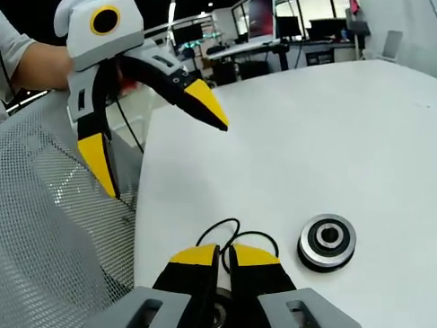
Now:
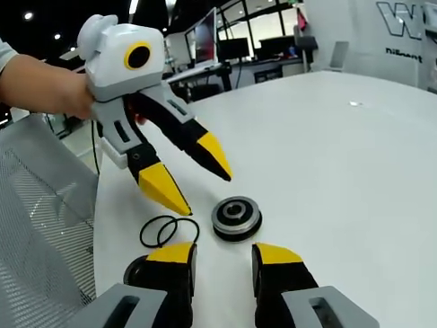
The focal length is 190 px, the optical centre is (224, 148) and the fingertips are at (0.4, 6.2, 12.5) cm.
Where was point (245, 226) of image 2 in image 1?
[341, 259]
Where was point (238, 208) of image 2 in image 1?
[334, 232]
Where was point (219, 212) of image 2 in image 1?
[311, 236]
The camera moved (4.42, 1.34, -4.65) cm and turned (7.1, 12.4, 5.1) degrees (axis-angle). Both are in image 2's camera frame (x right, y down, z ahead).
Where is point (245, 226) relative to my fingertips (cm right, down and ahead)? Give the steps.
Same point in image 1: (341, 259)
Lens distortion: too large to triangulate
Estimated depth: about 14.0 cm
Right of the camera: about 1.6 cm
Down from the camera: about 6.2 cm
Offset = (right, down, depth) - fingertips = (1.6, 6.2, 14.0) - (0.4, 6.2, 12.5) = (1.2, 0.0, 1.5) cm
If I closed now, would that point be between the fingertips? maybe
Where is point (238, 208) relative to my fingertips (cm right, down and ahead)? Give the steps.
Same point in image 1: (334, 232)
Lens distortion: too large to triangulate
Estimated depth: about 15.8 cm
Right of the camera = (x - centre x) * depth / focal length = (238 - 224) * 15.8 / 190 = 1.2 cm
Down from the camera = (y - centre y) * depth / focal length = (208 - 148) * 15.8 / 190 = 5.0 cm
Offset = (right, down, depth) - fingertips = (1.2, 5.0, 15.8) - (0.4, 6.2, 12.5) = (0.8, -1.2, 3.3) cm
If I closed now, would that point be between the fingertips? no
